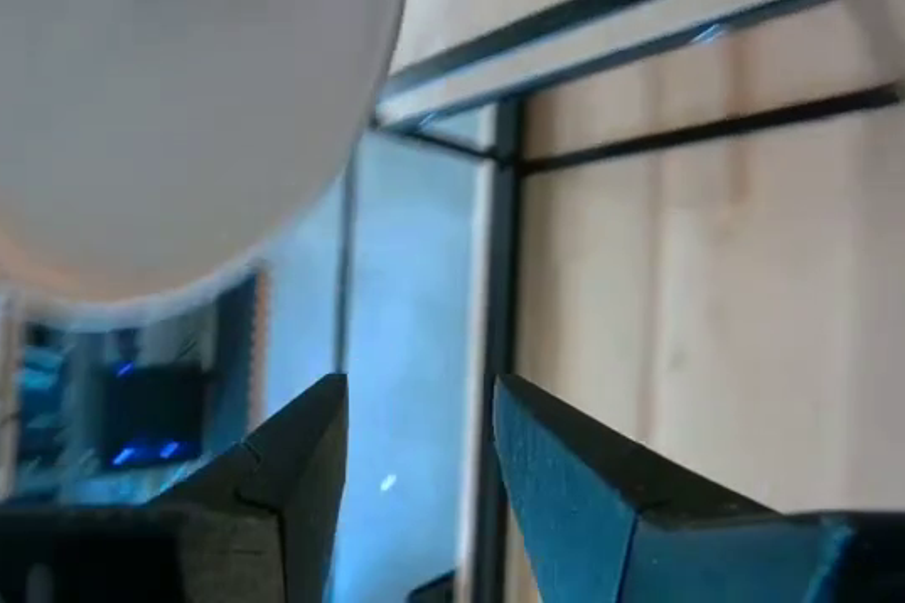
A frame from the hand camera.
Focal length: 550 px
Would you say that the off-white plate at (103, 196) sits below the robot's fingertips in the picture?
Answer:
No
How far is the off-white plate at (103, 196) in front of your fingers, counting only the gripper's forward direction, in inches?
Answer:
3.7 in
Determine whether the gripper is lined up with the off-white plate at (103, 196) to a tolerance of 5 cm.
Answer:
No
